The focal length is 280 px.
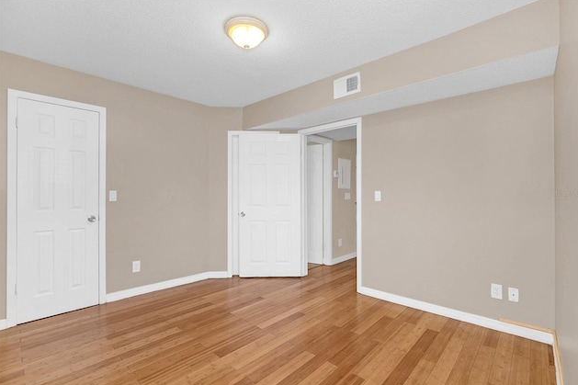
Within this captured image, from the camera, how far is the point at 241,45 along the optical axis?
7.16ft

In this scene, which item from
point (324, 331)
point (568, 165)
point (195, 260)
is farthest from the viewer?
point (195, 260)

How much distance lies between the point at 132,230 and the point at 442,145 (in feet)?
11.8

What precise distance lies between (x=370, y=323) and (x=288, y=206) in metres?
1.98

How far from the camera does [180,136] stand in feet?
12.5

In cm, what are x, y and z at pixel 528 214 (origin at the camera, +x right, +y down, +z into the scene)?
(199, 18, 230)

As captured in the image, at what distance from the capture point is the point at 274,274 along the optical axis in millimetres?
4066

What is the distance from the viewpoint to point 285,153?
13.5 feet

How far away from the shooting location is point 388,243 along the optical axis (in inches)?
126

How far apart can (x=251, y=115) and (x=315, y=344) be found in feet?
9.89

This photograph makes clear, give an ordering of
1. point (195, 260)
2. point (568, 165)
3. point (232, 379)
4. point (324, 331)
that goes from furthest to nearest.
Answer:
point (195, 260), point (324, 331), point (232, 379), point (568, 165)

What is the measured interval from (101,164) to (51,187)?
0.51m

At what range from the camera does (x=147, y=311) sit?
2.91 m

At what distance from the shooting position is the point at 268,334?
2.41 meters

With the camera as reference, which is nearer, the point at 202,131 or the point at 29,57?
the point at 29,57

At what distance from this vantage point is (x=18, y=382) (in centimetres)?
179

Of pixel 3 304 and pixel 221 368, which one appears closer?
pixel 221 368

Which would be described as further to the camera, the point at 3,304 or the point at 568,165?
the point at 3,304

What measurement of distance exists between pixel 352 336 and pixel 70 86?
3.71 m

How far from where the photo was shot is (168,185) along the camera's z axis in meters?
3.69

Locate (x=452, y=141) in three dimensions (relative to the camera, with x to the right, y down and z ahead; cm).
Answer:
(161, -51, 272)

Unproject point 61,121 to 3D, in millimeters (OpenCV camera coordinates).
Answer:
(-2325, -722, 2851)

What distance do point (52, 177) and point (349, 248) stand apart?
4487mm
